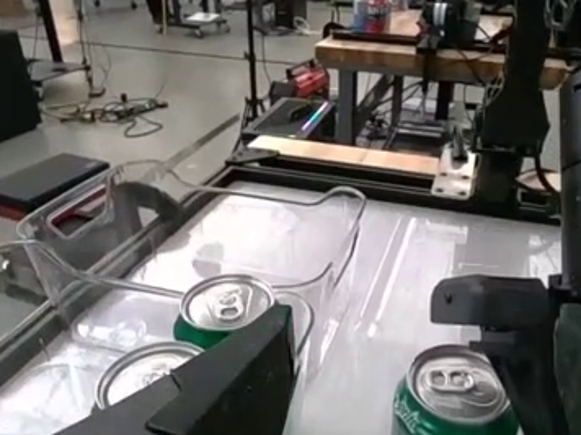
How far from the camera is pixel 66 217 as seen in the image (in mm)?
510

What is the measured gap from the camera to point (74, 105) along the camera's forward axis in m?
3.881

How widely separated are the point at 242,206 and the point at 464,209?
286 mm

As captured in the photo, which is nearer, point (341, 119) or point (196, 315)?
point (196, 315)

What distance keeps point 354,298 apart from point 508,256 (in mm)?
192

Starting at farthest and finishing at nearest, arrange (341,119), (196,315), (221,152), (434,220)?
(221,152)
(341,119)
(434,220)
(196,315)

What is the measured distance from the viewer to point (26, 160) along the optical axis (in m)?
3.183

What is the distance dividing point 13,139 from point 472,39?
2.889 metres

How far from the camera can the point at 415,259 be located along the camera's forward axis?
1.875 feet

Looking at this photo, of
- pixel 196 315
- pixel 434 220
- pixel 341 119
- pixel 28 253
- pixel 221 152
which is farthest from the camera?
pixel 221 152

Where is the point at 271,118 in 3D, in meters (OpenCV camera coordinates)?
(-0.061, -0.375, 2.061)

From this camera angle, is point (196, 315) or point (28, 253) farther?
point (28, 253)

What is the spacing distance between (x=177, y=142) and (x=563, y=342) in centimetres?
335.3

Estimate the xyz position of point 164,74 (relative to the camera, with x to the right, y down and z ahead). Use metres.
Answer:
(-1.006, -1.170, 4.609)

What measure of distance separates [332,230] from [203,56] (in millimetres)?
4724

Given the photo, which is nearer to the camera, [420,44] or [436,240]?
[436,240]

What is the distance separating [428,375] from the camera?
0.255m

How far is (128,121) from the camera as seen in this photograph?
3.691 meters

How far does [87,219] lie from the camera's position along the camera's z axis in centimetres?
54.6

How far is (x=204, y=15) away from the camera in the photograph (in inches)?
212.88

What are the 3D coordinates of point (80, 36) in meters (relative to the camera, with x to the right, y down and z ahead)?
(-1.807, -1.587, 5.075)

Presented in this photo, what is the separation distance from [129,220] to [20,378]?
20.5 cm

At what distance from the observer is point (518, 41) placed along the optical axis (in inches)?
20.98
